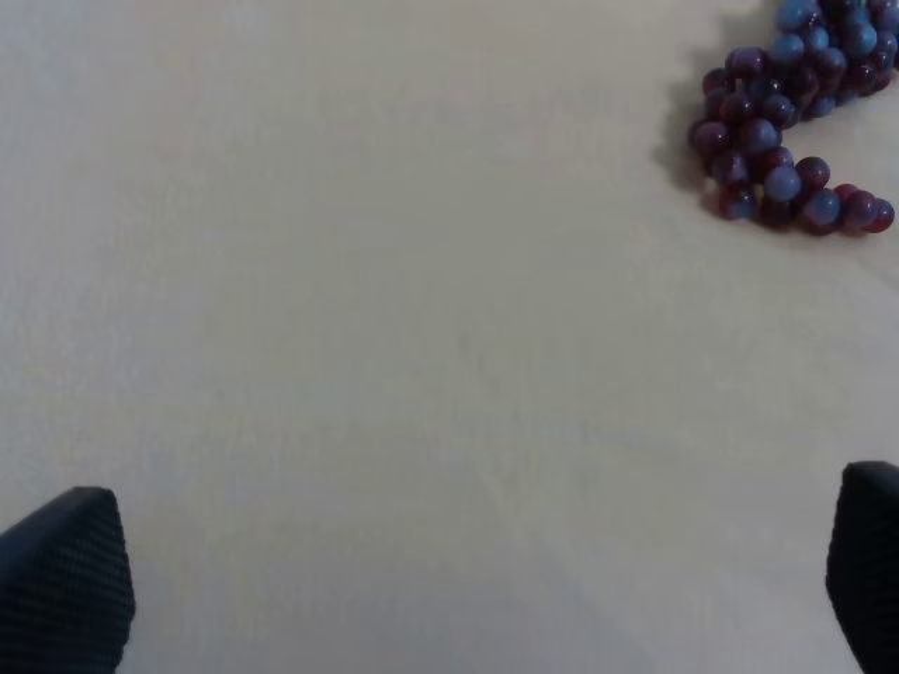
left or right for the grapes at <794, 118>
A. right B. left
A
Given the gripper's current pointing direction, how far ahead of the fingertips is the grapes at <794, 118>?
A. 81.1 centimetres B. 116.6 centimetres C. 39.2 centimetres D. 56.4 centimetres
C
